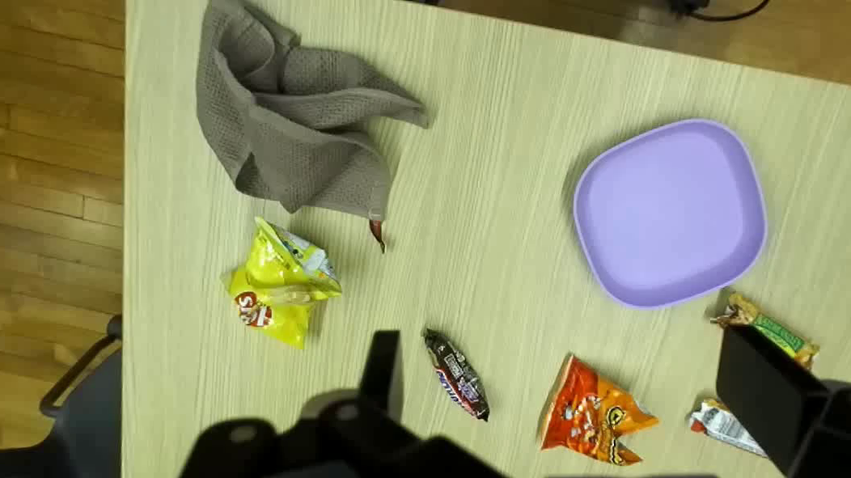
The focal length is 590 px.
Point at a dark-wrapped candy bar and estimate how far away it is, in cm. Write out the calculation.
Position in the image: (458, 376)
Edges: (424, 328), (487, 420)
Apparent span = √((487 - 424)² + (420 - 328)²) = 112 px
True span ≈ 13.0 cm
Distance from the camera = focal length · true span / apparent span = 590 · 13.0 / 112 = 68.5 cm
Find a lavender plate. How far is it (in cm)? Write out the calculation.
Position in the image: (671, 214)
Edges: (583, 250), (759, 180)
Apparent span = √((759 - 583)² + (250 - 180)²) = 189 px
True span ≈ 18.8 cm
Distance from the camera = focal length · true span / apparent span = 590 · 18.8 / 189 = 58.7 cm
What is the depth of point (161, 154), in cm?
65.2
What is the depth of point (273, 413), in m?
0.741
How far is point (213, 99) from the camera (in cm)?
60.2
